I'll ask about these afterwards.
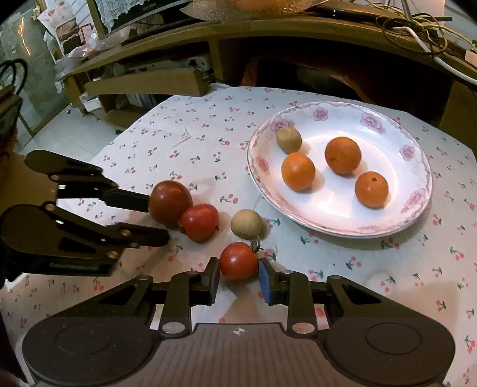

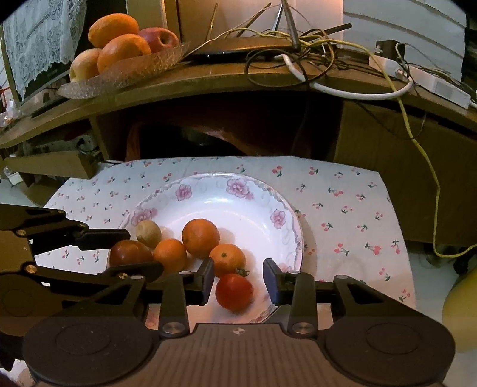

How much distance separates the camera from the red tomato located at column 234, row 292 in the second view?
Roughly 15.2 cm.
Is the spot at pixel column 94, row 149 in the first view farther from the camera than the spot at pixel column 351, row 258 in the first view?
Yes.
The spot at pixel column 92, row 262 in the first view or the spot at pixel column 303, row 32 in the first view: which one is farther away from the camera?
The spot at pixel column 303, row 32 in the first view.
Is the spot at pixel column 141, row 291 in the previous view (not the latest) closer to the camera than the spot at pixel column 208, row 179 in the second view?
Yes.
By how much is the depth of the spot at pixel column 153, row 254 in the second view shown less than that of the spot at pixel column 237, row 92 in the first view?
16.6 cm.
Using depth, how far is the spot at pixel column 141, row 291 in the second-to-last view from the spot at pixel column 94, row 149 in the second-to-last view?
Roughly 108.8 cm.
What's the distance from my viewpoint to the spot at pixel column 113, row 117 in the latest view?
Roughly 33.3 cm.
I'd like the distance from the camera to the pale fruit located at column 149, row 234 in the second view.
Roughly 20.0 cm.
